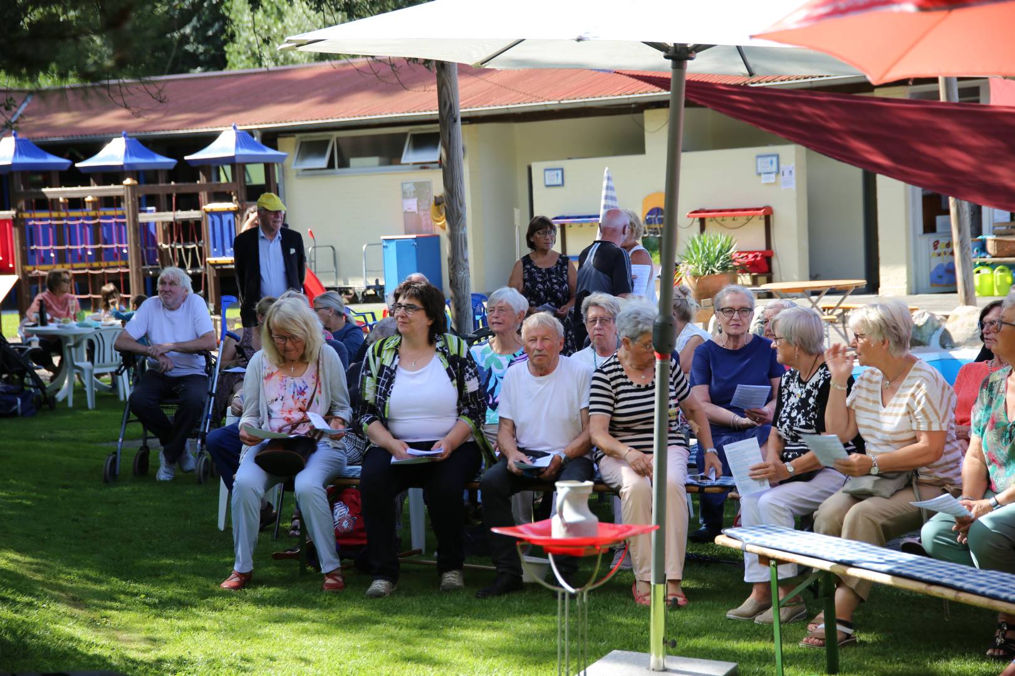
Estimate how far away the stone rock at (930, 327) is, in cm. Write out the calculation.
Opposite edges: (911, 333), (949, 333)
Real span ≈ 32.0 cm
Span in the image = 949 - 911 = 38 px
Focal length ≈ 2220 px
Distance = focal length * real span / span in the image = 2220 * 32.0 / 38 = 1869.5 cm
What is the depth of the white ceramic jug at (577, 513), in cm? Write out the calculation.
Opposite edges: (574, 481), (574, 537)
Real span ≈ 17.2 cm
Span in the image = 537 - 481 = 56 px
Distance = focal length * real span / span in the image = 2220 * 17.2 / 56 = 681.9 cm
